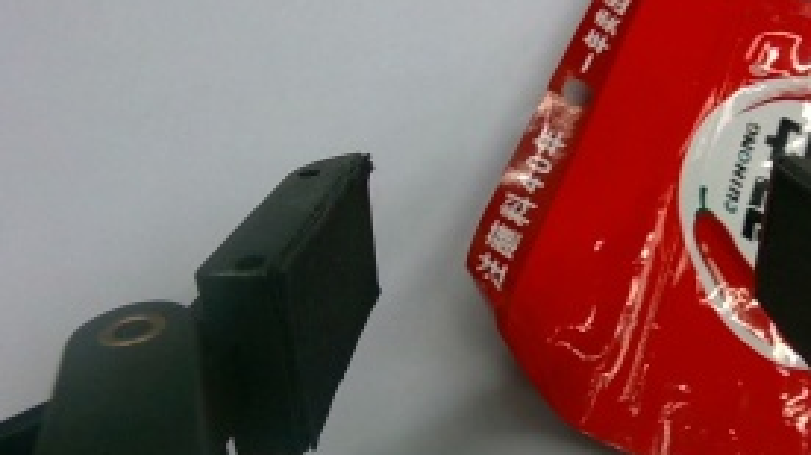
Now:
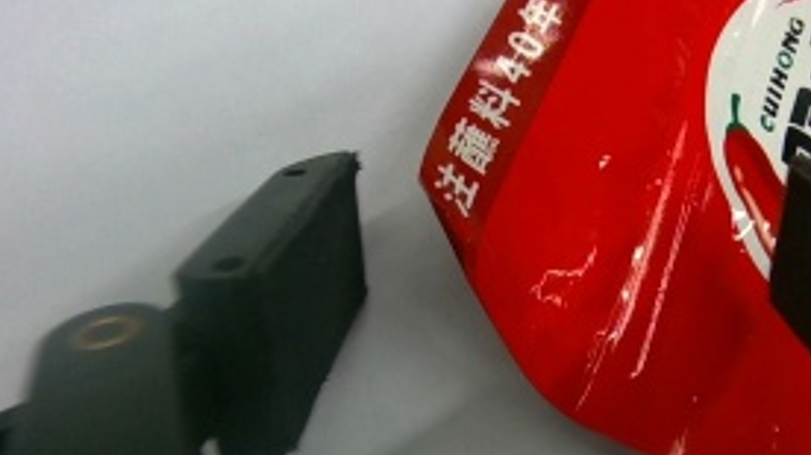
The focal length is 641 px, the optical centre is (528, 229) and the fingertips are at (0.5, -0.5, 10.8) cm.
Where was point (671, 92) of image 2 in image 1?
[651, 189]
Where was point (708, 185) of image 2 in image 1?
[681, 259]
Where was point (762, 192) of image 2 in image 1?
[725, 261]
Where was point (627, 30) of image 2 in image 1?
[616, 146]
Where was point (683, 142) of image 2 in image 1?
[661, 227]
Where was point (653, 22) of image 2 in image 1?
[637, 137]
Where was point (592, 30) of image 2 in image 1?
[589, 148]
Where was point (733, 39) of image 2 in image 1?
[701, 144]
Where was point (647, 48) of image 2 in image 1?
[632, 157]
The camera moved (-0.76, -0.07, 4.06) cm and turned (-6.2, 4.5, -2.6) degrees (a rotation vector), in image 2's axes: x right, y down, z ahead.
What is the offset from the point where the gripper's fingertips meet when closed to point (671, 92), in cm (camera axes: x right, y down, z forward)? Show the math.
In image 1: (651, 189)
Lens distortion: small
Without the rotation = (651, 189) rotated by (6.2, -4.5, 2.6) degrees = (604, 124)
Shift in x = 604 - 671 = -67 px
Pixels from centre = 604 - 528 = 76 px
Depth = (focal length × move right - pixels from centre × move ahead) / shift = (641 × (-0.76) - 76 × 4.06) / (-67) = (-487.16 - 308.56) / (-67) = -795.72 / (-67) = 11.9 cm
Right of the camera = (x - centre x) × depth / focal length = (671 - 528) × 11.9 / 641 = 2.7 cm
Down from the camera = (y - centre y) × depth / focal length = (92 - 229) × 11.9 / 641 = -2.5 cm
Offset = (right, down, depth) - fingertips = (2.7, -2.5, 11.9) - (0.5, -0.5, 10.8) = (2.2, -2.0, 1.1) cm
Would the fingertips close on that exact spot? no
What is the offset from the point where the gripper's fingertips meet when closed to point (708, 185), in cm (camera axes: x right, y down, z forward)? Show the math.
In image 1: (681, 259)
Lens distortion: small
Without the rotation = (681, 259) rotated by (6.2, -4.5, 2.6) degrees = (629, 195)
Shift in x = 629 - 708 = -79 px
Pixels from centre = 629 - 528 = 101 px
Depth = (focal length × move right - pixels from centre × move ahead) / shift = (641 × (-0.76) - 101 × 4.06) / (-79) = (-487.16 - 410.06) / (-79) = -897.22 / (-79) = 11.4 cm
Right of the camera = (x - centre x) × depth / focal length = (708 - 528) × 11.4 / 641 = 3.2 cm
Down from the camera = (y - centre y) × depth / focal length = (185 - 229) × 11.4 / 641 = -0.8 cm
Offset = (right, down, depth) - fingertips = (3.2, -0.8, 11.4) - (0.5, -0.5, 10.8) = (2.7, -0.3, 0.6) cm
Would the fingertips close on that exact spot? maybe
